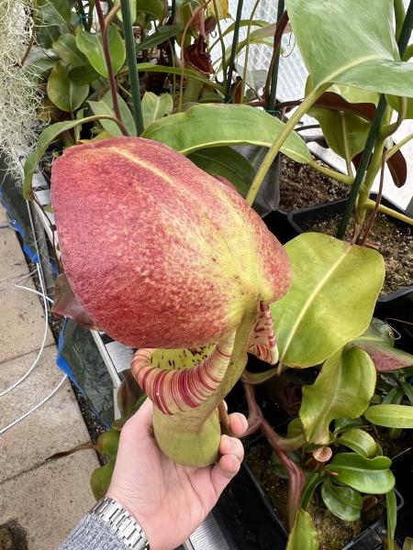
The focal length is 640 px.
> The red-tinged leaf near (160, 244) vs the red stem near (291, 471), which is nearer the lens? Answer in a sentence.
Of the red-tinged leaf near (160, 244) and the red stem near (291, 471), the shallower in depth is the red-tinged leaf.
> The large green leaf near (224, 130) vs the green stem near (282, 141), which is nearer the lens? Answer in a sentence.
Of the large green leaf near (224, 130) and the green stem near (282, 141), the shallower in depth is the green stem.
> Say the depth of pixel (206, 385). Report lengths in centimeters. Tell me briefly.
The distance from the camera to pixel (206, 385) is 58.7 cm.
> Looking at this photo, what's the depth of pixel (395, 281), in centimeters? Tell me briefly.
Pixel (395, 281) is at a depth of 109.3 cm.
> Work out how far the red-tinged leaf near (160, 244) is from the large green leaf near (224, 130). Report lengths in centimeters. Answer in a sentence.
In the real scene, the red-tinged leaf near (160, 244) and the large green leaf near (224, 130) are separated by 36.3 cm, point to point.
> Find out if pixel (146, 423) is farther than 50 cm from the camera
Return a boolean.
true
